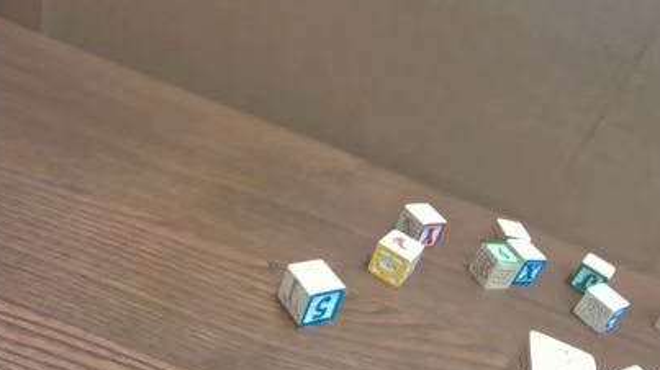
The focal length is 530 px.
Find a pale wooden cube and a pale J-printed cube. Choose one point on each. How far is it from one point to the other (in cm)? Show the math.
Pale wooden cube: at (421, 221), depth ≈ 47.6 cm
Pale J-printed cube: at (311, 292), depth ≈ 33.8 cm
Difference across the image ≈ 9.4 cm
Depth difference = 47.6 - 33.8 = 13.8 cm
Straight-line distance = √(difference across the image² + depth difference²) = √(9.4² + 13.8²) = 16.7 cm
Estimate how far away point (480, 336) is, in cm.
41.6
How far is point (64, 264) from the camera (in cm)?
32.5
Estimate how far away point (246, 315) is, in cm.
34.4
